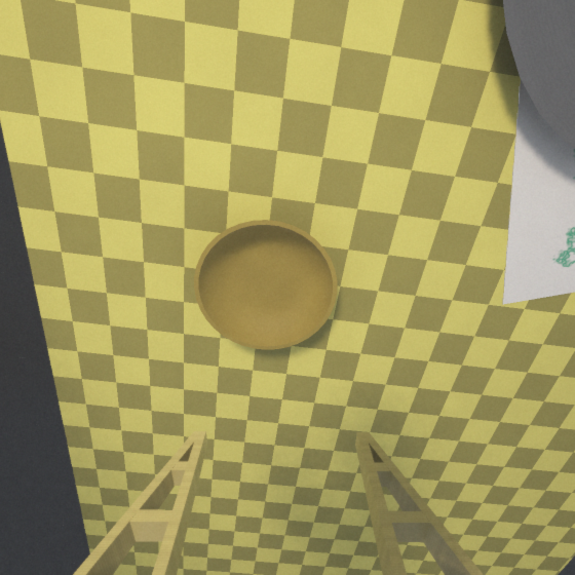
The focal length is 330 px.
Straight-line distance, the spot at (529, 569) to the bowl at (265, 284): 50.2 centimeters.
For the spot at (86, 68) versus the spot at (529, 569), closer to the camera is the spot at (86, 68).
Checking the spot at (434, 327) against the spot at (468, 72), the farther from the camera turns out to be the spot at (434, 327).
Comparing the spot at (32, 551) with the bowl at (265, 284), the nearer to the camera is the bowl at (265, 284).
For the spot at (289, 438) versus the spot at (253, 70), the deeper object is the spot at (289, 438).
